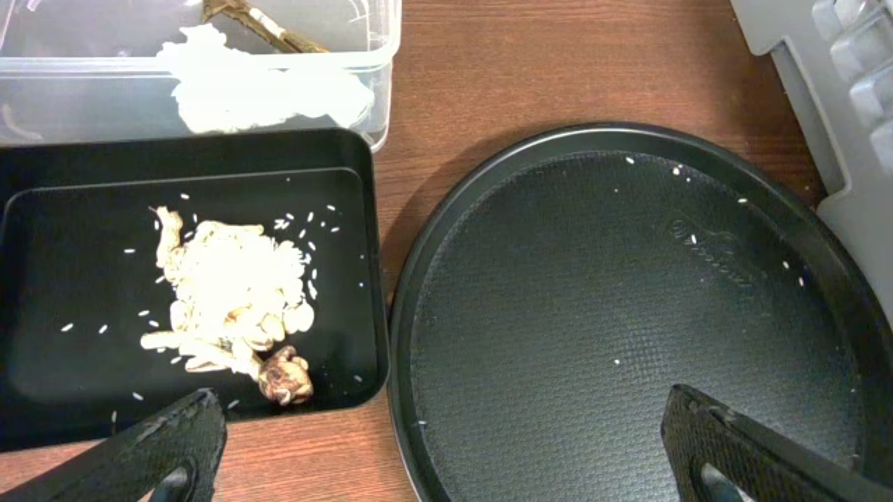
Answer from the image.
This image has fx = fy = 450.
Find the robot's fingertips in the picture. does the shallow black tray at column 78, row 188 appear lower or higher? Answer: higher
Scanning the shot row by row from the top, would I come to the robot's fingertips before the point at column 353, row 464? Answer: yes
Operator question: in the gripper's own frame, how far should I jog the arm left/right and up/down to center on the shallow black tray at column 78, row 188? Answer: 26.5 centimetres left, 2.9 centimetres down
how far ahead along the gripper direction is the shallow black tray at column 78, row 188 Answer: approx. 23.7 centimetres
